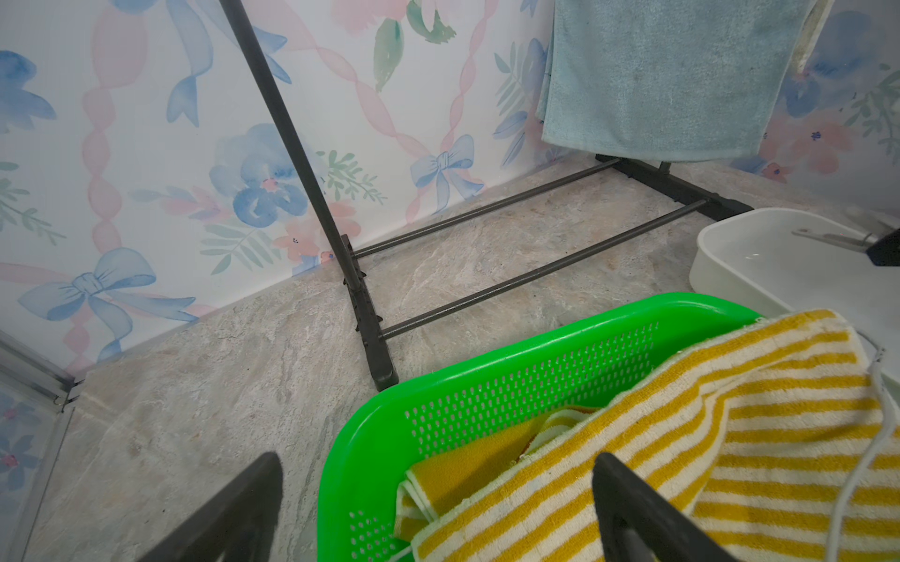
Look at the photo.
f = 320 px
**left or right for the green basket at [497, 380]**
right

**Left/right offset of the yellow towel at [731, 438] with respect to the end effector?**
220mm right

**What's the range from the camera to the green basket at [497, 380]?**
~269mm

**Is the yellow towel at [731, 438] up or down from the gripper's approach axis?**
down

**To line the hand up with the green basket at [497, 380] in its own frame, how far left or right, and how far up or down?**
46mm right, then 101mm down

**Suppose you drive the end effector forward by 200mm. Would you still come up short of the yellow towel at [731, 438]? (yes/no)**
no

